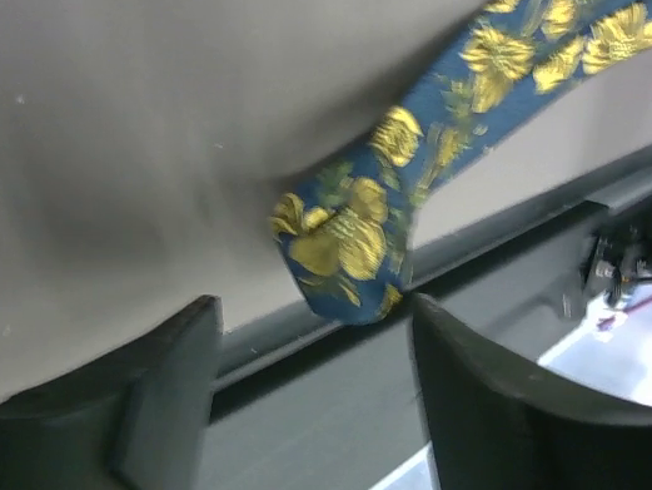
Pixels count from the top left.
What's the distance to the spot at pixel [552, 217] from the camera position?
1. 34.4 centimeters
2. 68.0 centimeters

1.

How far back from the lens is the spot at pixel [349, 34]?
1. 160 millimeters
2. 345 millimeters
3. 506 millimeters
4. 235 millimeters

1.

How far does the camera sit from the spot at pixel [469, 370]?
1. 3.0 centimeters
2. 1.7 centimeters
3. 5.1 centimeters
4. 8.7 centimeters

4.

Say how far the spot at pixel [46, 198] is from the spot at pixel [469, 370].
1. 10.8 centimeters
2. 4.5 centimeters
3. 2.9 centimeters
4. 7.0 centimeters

1.

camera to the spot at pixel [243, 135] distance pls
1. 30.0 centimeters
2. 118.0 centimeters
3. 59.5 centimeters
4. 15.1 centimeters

4.

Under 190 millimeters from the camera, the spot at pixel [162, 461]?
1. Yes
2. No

1.

